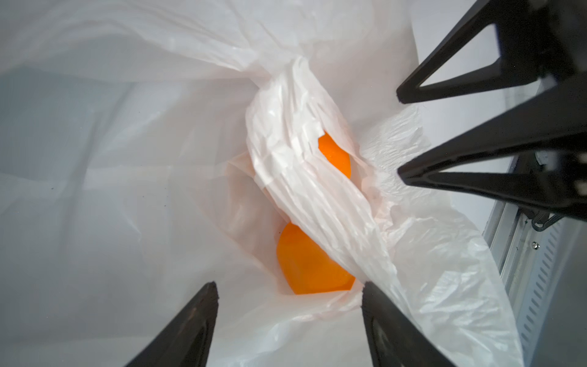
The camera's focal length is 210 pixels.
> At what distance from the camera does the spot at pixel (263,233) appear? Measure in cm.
I'd estimate 18.1 cm.
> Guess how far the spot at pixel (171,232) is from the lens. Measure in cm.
16.2 cm from the camera.
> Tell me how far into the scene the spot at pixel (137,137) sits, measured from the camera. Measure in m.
Somewhere near 0.165 m.
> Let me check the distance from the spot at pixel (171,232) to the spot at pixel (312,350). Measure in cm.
They're about 15.0 cm apart.
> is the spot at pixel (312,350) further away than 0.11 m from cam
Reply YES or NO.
YES
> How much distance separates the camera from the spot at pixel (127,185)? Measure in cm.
Estimated at 15.8 cm.
